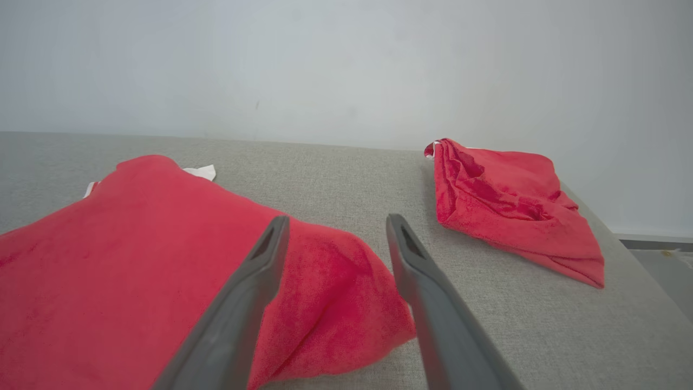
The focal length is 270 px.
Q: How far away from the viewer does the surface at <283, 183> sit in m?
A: about 0.299 m
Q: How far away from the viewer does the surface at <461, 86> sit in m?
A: about 0.469 m
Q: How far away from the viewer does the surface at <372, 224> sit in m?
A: about 0.260 m
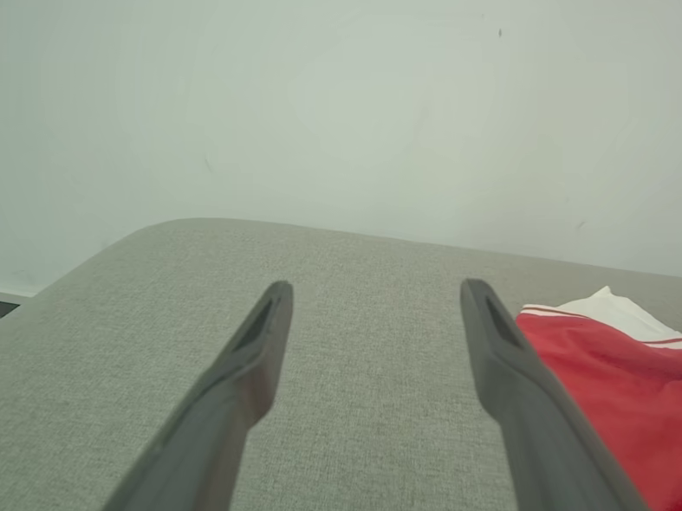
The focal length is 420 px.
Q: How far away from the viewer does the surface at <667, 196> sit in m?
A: about 0.592 m
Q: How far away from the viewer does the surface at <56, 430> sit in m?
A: about 0.237 m
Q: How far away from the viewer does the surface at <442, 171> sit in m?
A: about 0.629 m
